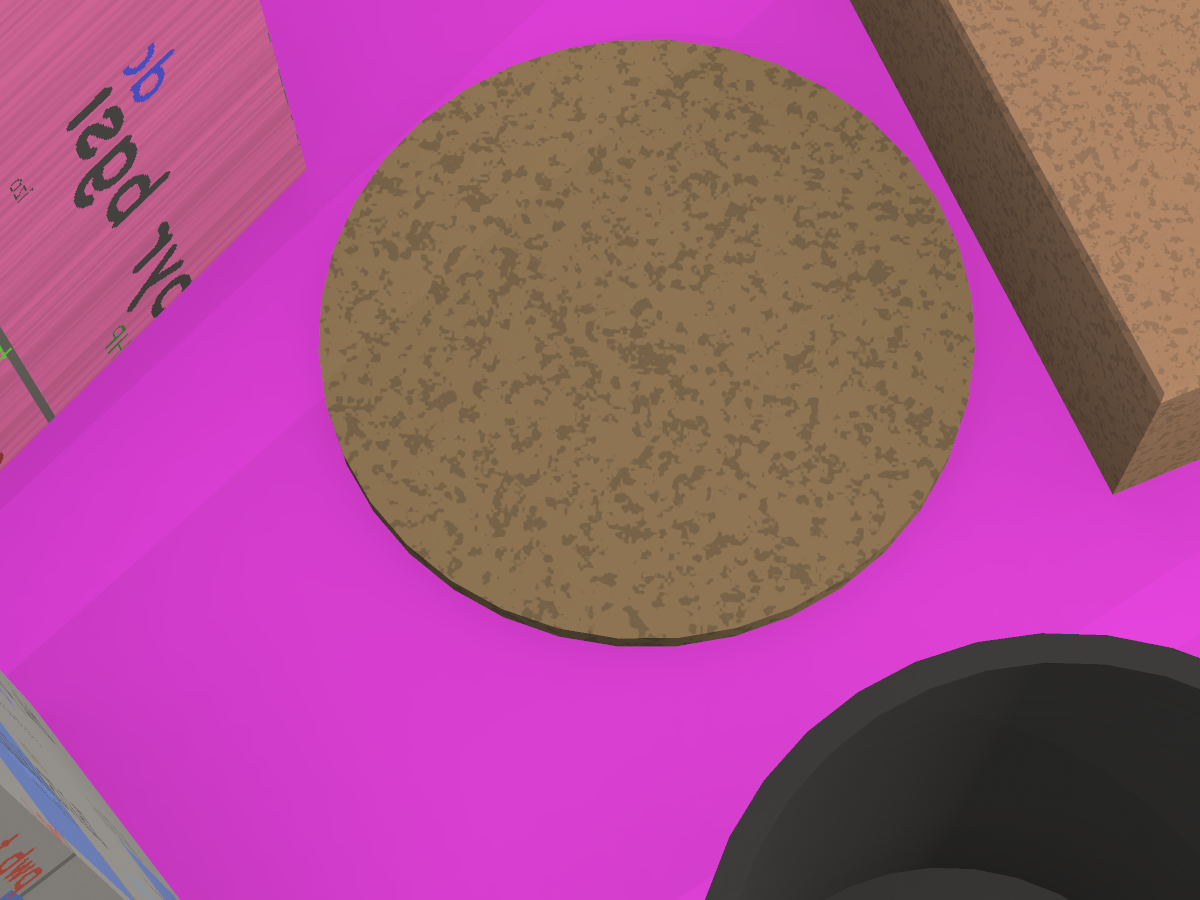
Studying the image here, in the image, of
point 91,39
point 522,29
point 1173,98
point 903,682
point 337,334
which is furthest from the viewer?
point 522,29

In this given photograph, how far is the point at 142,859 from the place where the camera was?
1.012 feet

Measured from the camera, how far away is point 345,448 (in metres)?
0.350

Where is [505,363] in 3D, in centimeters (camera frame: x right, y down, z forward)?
(-1.4, -1.3, 35.4)

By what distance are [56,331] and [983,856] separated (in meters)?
0.148

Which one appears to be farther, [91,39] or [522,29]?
[522,29]

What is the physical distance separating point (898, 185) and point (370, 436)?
0.089 meters

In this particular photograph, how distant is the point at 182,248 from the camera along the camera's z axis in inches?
13.93

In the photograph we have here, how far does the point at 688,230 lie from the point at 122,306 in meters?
0.085

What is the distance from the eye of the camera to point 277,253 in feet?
1.200

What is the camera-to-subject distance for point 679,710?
0.339m

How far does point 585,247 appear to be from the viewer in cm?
36.1

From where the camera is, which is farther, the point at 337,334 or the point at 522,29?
the point at 522,29

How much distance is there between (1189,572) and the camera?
0.345 meters

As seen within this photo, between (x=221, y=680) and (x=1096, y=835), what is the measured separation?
126 millimetres

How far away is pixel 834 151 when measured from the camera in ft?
1.201

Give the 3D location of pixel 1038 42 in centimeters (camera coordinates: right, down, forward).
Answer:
(6.1, -5.7, 33.5)
